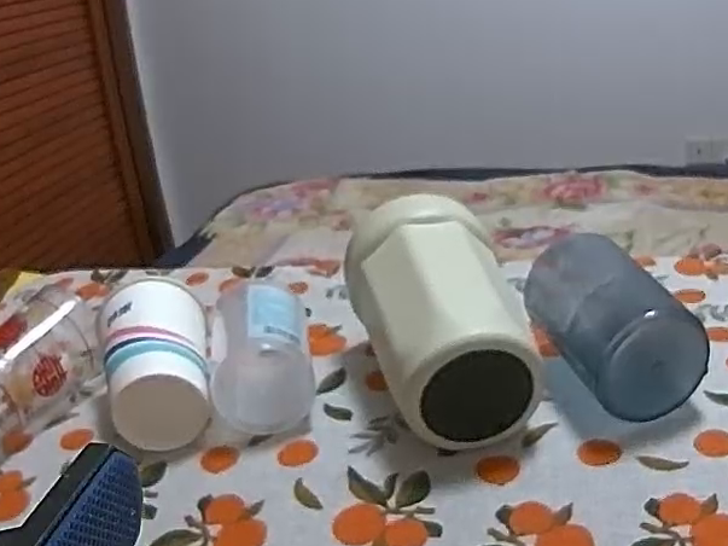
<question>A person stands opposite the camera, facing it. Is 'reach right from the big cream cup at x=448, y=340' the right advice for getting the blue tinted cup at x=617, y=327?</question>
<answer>no</answer>
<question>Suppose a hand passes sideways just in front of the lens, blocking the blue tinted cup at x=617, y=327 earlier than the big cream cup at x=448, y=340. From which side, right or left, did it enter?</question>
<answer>right</answer>
